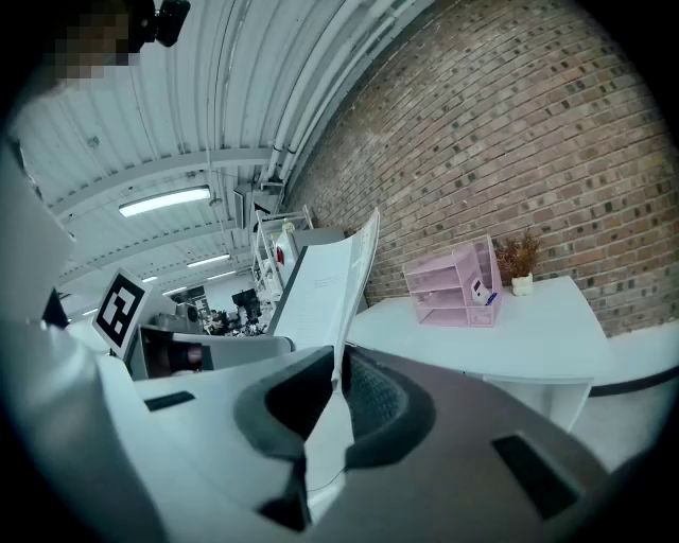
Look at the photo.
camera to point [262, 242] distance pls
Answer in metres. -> 2.062m.
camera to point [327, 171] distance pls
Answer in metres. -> 1.499m.
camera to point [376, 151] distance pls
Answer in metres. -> 0.996m.
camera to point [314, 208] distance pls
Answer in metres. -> 1.881m.
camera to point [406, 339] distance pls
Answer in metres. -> 0.597m.
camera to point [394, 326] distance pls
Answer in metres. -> 0.756m.
